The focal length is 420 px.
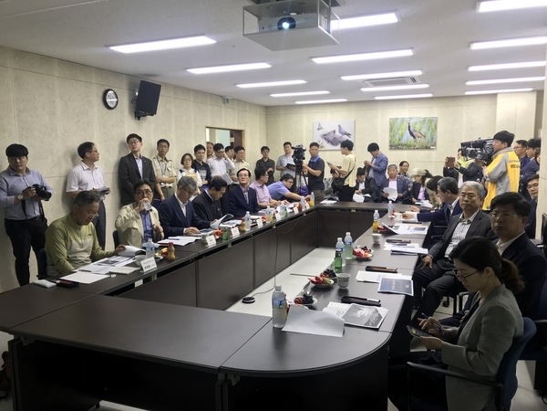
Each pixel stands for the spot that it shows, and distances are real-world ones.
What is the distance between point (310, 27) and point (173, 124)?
4.61 meters

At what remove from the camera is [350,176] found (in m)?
9.33

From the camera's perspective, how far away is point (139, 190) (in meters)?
3.53

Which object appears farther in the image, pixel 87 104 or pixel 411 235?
pixel 87 104

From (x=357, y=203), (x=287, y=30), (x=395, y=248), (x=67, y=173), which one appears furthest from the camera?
(x=357, y=203)

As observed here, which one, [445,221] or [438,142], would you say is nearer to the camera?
[445,221]

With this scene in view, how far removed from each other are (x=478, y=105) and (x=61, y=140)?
8106 mm

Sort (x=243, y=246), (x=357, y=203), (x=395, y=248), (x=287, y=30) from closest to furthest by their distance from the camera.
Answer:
(x=287, y=30) < (x=395, y=248) < (x=243, y=246) < (x=357, y=203)

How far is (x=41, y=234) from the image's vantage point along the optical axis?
4.24 meters

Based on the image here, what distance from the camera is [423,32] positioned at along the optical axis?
4070 millimetres

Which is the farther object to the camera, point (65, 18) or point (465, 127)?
point (465, 127)

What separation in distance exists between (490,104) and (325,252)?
18.4 ft

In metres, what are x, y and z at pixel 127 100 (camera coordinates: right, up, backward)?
(-2.11, 1.52, -6.04)

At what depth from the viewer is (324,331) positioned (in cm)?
183

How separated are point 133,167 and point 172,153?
131 cm

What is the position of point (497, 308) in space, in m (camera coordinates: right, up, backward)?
(0.85, -0.39, -1.59)

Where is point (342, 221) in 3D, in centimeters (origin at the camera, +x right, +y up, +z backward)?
(100, -23, -606)

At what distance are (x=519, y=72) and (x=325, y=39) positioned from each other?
15.4 ft

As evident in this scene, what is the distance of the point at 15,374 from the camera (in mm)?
1961

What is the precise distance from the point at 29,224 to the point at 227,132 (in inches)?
274

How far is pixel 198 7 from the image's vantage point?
3275mm

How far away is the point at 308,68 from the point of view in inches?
231

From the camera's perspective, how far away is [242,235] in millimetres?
4004
